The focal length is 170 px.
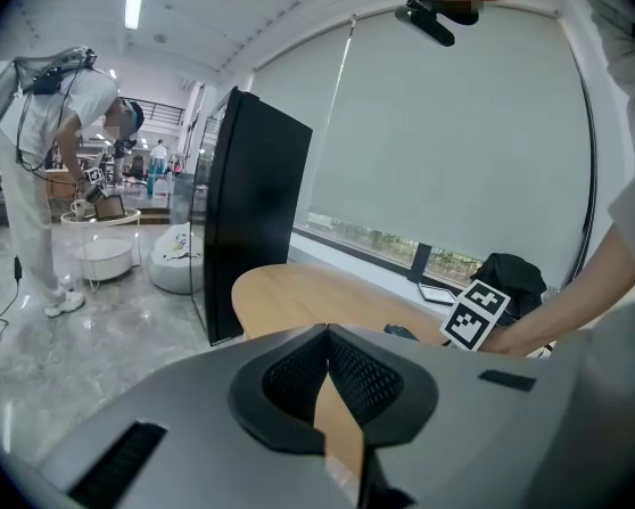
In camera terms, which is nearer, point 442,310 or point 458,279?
point 442,310

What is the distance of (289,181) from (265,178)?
0.386 ft

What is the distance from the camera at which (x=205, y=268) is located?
0.587 metres

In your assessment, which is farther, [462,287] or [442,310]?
[462,287]

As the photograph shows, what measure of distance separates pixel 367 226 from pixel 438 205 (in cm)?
42.5

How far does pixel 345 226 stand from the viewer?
4.292 feet

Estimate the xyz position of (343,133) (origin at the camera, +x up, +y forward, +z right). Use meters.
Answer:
(0.823, 1.006, 0.169)

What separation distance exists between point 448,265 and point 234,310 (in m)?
1.119

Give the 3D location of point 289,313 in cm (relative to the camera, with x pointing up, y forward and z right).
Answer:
(-14.3, 40.5, -6.7)

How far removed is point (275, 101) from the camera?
140.7 centimetres

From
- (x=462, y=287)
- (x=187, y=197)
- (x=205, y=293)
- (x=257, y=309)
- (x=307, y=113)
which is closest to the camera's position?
(x=257, y=309)

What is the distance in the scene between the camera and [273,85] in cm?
142.3

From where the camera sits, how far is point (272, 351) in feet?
0.237

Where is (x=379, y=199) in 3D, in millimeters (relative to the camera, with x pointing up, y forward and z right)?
(320, 943, 365)

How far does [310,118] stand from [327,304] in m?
1.418

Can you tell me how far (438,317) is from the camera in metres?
0.641

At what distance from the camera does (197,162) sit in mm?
689

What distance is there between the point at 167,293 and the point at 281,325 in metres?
1.074

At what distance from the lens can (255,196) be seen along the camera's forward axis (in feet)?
2.037

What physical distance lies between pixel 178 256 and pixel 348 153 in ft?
4.426

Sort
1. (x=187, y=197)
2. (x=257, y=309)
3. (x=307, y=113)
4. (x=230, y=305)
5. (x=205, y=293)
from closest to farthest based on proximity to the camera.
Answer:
(x=257, y=309), (x=205, y=293), (x=230, y=305), (x=307, y=113), (x=187, y=197)

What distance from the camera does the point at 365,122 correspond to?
35.36 inches

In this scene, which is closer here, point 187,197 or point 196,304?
point 196,304
